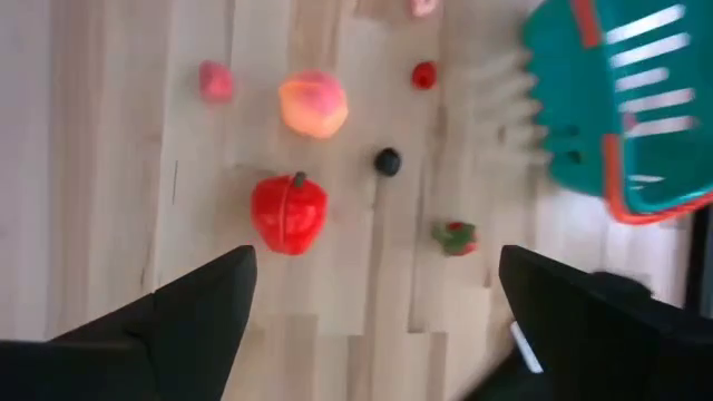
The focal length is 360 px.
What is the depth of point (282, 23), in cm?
30.1
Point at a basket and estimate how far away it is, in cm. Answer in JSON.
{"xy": [591, 57], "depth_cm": 27.7}
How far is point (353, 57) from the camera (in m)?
0.32
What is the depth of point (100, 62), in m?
0.27
